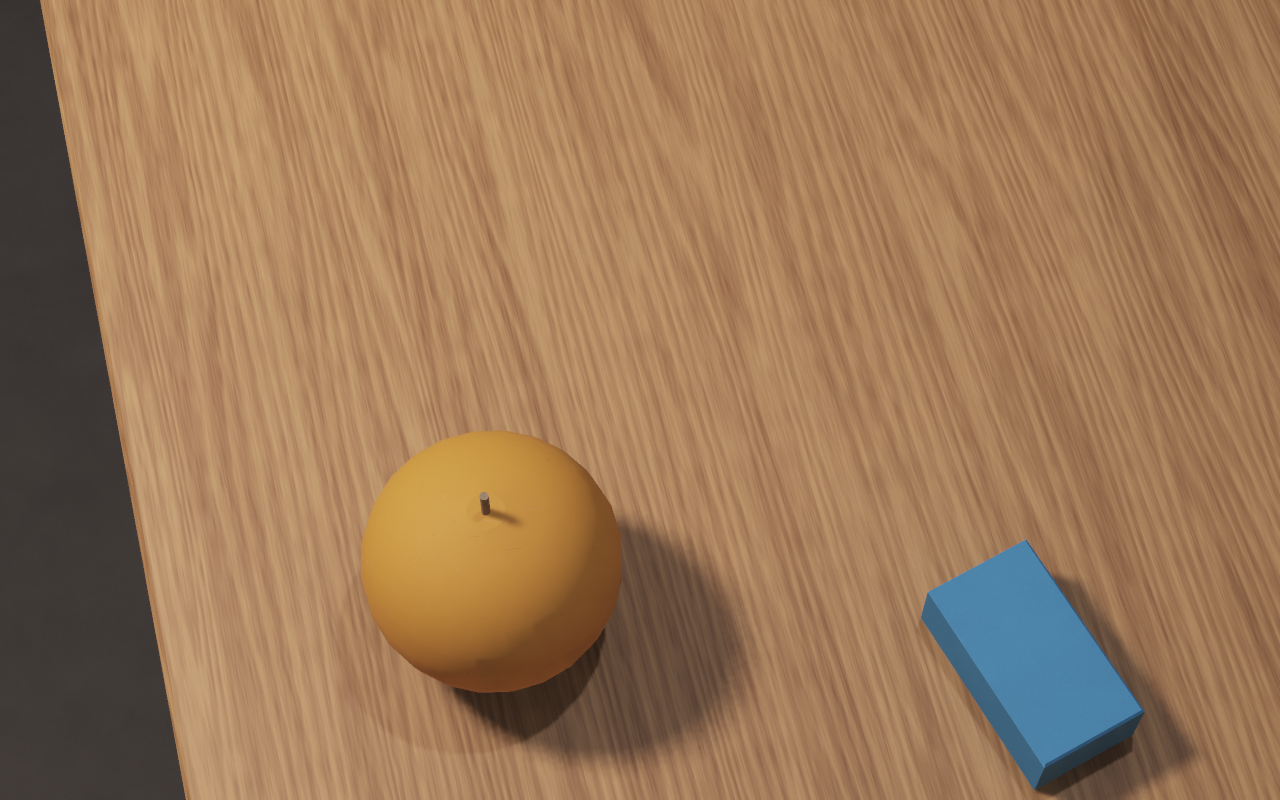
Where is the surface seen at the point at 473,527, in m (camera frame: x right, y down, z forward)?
(-0.046, 0.035, 0.697)

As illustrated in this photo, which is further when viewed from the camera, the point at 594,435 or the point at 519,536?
the point at 594,435

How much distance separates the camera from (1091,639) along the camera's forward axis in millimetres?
734

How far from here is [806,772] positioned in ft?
2.42

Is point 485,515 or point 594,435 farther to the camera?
point 594,435

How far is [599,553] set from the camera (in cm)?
71.0

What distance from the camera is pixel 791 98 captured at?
2.765ft

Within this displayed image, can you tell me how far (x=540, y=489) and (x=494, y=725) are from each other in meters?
0.08

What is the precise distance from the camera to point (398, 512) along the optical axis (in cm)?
70.7

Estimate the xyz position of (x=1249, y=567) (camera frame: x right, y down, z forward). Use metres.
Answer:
(0.184, 0.051, 0.767)

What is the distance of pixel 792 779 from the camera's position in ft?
2.42

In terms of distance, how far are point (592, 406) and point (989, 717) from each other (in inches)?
6.13

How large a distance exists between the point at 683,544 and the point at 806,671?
54mm

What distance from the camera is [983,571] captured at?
0.74 meters

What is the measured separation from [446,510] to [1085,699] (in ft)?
0.62

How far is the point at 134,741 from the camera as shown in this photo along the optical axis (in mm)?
1434

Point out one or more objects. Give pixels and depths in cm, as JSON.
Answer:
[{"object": "block", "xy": [1031, 664], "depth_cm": 73.0}]
